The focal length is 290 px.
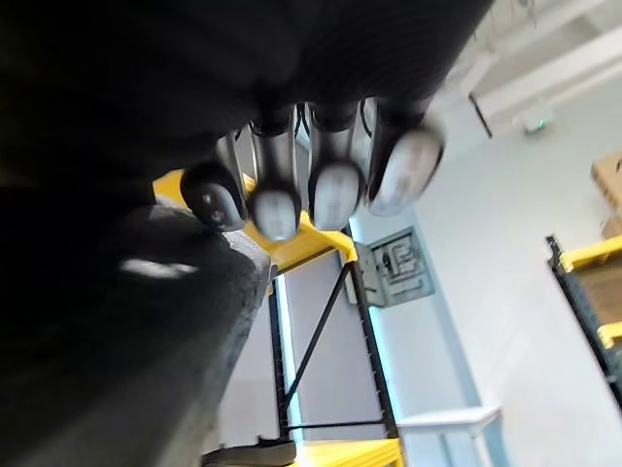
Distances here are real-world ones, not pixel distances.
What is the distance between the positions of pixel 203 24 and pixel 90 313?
0.200ft

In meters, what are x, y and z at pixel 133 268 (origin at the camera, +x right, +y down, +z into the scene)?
(-0.042, 0.006, 0.072)

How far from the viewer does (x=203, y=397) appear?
0.082 metres

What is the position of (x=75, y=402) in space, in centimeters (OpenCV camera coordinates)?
(-4.7, 3.2, 5.9)

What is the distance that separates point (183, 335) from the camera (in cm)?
7.6

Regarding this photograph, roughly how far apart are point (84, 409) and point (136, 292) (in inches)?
1.00

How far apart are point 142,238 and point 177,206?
23 millimetres

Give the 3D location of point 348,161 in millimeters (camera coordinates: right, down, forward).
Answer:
(14, -26, 93)

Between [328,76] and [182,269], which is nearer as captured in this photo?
[328,76]

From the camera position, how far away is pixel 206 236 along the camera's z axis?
0.098 metres

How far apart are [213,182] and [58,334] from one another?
5.1cm

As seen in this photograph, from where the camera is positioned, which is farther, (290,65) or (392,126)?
(392,126)

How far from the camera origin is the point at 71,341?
6.1cm

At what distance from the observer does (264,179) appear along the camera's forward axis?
0.101 m

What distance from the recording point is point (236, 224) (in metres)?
0.102

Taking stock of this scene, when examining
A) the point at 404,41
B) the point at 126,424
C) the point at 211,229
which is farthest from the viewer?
the point at 211,229

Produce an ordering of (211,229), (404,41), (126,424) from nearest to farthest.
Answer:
(404,41) < (126,424) < (211,229)

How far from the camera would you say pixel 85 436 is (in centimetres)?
6.0

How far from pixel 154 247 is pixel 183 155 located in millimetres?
27

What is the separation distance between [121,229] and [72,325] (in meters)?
0.025

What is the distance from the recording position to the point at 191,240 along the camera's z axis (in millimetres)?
90

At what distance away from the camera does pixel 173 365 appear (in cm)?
7.4

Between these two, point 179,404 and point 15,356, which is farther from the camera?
point 179,404
